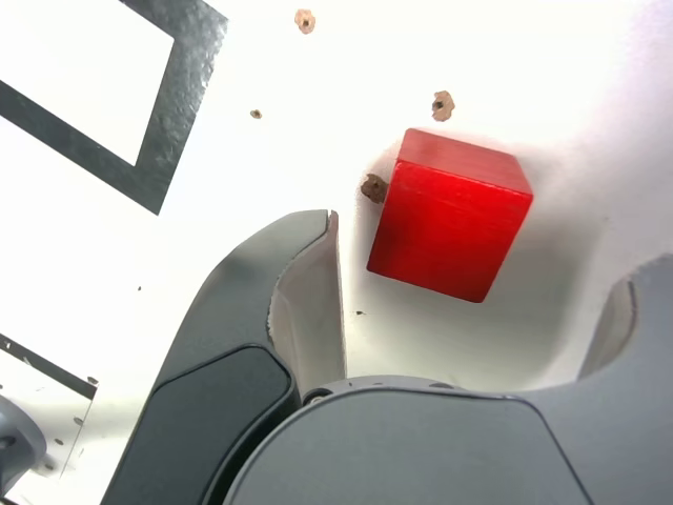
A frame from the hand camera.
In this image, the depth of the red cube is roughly 5 in.
